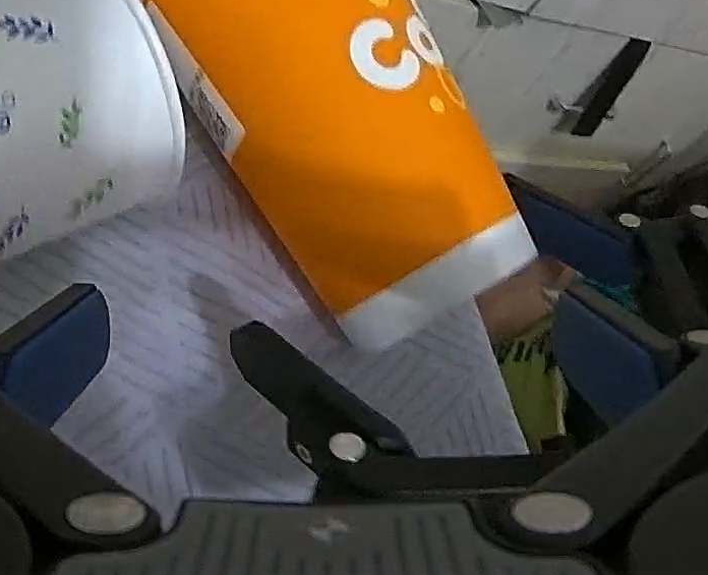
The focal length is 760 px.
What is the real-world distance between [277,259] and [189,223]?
0.094 ft

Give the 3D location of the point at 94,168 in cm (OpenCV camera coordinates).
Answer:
(-5.8, -2.5, 16.0)

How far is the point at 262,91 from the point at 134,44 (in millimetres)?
45

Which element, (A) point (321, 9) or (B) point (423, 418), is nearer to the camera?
(A) point (321, 9)

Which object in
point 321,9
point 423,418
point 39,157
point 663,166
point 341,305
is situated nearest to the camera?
point 39,157

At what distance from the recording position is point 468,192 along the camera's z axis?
0.194m

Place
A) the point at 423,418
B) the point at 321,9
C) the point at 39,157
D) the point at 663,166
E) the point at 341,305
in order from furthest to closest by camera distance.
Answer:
the point at 663,166, the point at 423,418, the point at 341,305, the point at 321,9, the point at 39,157

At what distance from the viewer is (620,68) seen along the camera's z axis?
0.746 meters

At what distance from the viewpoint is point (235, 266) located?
222 mm

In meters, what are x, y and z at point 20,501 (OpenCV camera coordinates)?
(-0.031, 0.022, 0.066)

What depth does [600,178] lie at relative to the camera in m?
0.979

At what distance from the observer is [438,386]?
0.783ft

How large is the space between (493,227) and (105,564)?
152mm

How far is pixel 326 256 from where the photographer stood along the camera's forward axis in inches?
7.97

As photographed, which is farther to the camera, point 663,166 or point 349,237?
point 663,166

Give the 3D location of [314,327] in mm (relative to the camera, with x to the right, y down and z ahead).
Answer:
(-11, 12, 226)

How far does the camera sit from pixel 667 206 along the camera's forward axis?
105.2 cm

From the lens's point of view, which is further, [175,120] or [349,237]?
[349,237]

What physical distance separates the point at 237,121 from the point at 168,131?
1.41 inches

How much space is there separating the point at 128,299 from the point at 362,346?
0.065 m

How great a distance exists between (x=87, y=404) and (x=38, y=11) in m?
0.096

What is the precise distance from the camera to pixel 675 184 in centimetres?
105.9

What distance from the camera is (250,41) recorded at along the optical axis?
0.621 ft
